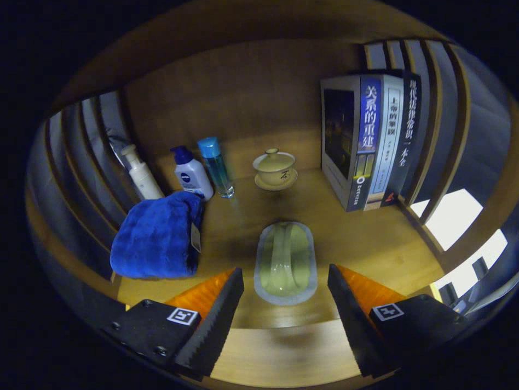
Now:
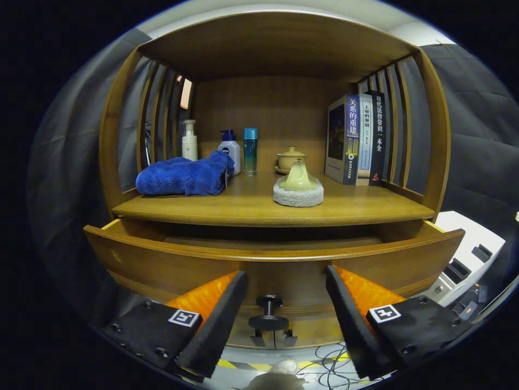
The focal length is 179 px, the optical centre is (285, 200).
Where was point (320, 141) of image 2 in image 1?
[312, 130]
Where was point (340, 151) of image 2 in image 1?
[344, 163]
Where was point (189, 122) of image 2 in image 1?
[128, 151]
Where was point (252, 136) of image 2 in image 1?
[213, 153]
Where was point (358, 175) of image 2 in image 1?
[368, 200]
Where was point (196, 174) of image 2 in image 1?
[162, 267]
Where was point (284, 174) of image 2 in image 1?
[269, 187]
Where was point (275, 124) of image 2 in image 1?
[243, 117]
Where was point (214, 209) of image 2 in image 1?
hidden
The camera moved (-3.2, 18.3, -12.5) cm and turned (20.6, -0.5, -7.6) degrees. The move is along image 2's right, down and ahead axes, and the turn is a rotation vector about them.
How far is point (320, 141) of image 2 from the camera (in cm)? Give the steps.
Match in image 1: (312, 130)
Lens distortion: too large to triangulate
Depth ≈ 52.2 cm
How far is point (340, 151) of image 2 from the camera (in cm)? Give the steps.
Match in image 1: (344, 163)
Lens distortion: too large to triangulate
Depth ≈ 40.3 cm
